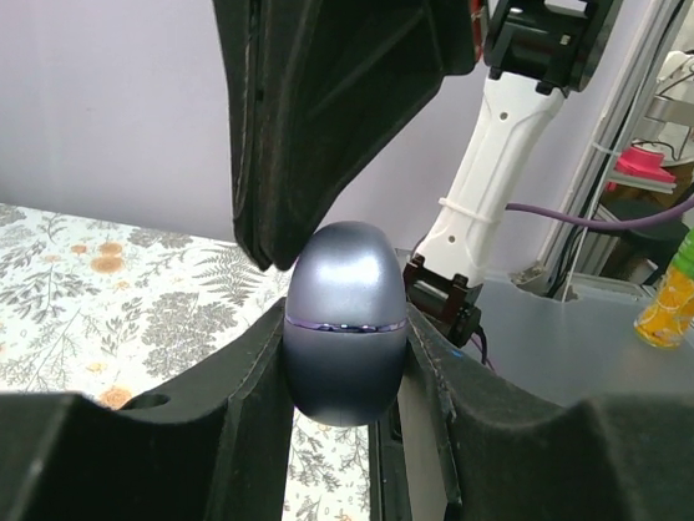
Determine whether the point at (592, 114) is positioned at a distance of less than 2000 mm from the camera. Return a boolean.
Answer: true
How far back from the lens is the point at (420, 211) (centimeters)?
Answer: 77.9 cm
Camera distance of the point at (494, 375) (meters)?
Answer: 0.090 m
